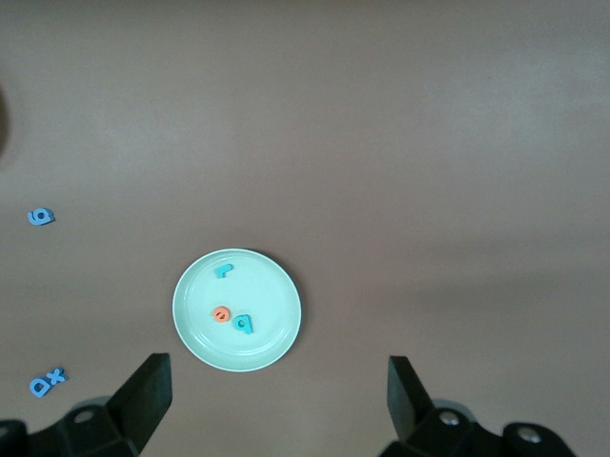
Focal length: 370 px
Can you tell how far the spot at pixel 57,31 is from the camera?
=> Somewhere near 53.3 cm.
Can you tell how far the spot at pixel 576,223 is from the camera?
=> Somewhere near 55.7 cm.
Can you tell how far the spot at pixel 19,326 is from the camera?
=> Somewhere near 60.2 cm.
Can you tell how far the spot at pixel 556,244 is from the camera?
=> Somewhere near 56.3 cm.
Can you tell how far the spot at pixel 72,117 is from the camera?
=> Somewhere near 55.0 cm.
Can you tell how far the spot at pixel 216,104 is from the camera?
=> Somewhere near 54.3 cm.
